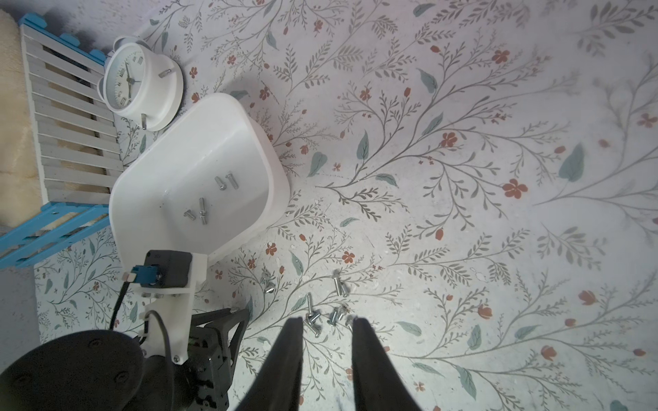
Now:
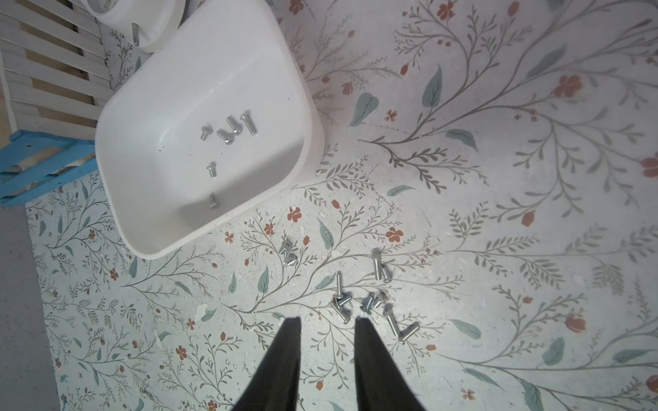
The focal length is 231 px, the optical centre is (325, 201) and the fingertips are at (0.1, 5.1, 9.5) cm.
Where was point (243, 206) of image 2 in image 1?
[226, 244]
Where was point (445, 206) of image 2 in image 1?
[381, 230]
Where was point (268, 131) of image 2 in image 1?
[246, 185]
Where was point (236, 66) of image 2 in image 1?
[221, 139]
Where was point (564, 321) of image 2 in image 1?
[477, 311]
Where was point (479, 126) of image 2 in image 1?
[397, 170]
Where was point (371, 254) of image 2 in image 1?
[332, 275]
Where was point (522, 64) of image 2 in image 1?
[418, 127]
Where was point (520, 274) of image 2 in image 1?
[441, 277]
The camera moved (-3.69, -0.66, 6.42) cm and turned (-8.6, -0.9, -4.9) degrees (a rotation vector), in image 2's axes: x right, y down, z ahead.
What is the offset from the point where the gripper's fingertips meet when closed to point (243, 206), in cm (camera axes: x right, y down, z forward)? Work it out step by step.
In image 1: (226, 244)
Lens distortion: small
Corrected for the turn = (226, 244) rotated by (8.6, 0.9, 4.9) degrees = (230, 200)
Parallax in x = 230 − 243 = -13 px
Pixels from centre = 230 − 325 = -95 px
Depth = (focal length × move right − pixels from centre × move ahead) / parallax = (231 × (-3.69) − (-95) × 6.42) / (-13) = (-852.39 − (-609.9)) / (-13) = -242.49 / (-13) = 18.7 cm
Right of the camera = (x − centre x) × depth / focal length = (243 − 325) × 18.7 / 231 = -6.6 cm
Down from the camera = (y − centre y) × depth / focal length = (206 − 201) × 18.7 / 231 = 0.4 cm
From the fingertips = (right, down, depth) − fingertips = (-6.6, 0.4, 18.7) − (0.1, 5.1, 9.5) = (-6.7, -4.7, 9.2) cm
Between the fingers? no
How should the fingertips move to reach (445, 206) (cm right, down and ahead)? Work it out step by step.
In image 1: (381, 230)
Lens distortion: small
Corrected for the turn = (381, 230) rotated by (8.6, 0.9, 4.9) degrees = (383, 200)
Parallax in x = 383 − 445 = -62 px
Pixels from centre = 383 − 325 = 58 px
Depth = (focal length × move right − pixels from centre × move ahead) / parallax = (231 × (-3.69) − 58 × 6.42) / (-62) = (-852.39 − 372.36) / (-62) = -1224.75 / (-62) = 19.8 cm
Right of the camera = (x − centre x) × depth / focal length = (445 − 325) × 19.8 / 231 = 10.3 cm
Down from the camera = (y − centre y) × depth / focal length = (206 − 201) × 19.8 / 231 = 0.4 cm
From the fingertips = (right, down, depth) − fingertips = (10.3, 0.4, 19.8) − (0.1, 5.1, 9.5) = (10.2, -4.7, 10.3) cm
Between the fingers? no
